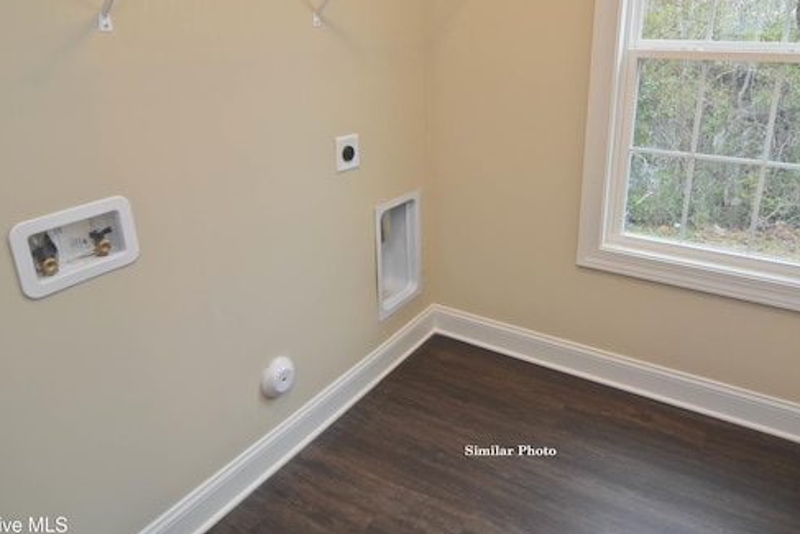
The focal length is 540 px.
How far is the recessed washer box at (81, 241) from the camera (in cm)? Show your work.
Edges: (12, 263), (136, 227)
Actual span: about 28.6 cm
Span in the image = sqrt((136 - 12)^2 + (263 - 227)^2) = 129 px
Distance from the camera = focal length * actual span / span in the image = 540 * 28.6 / 129 = 119.7 cm
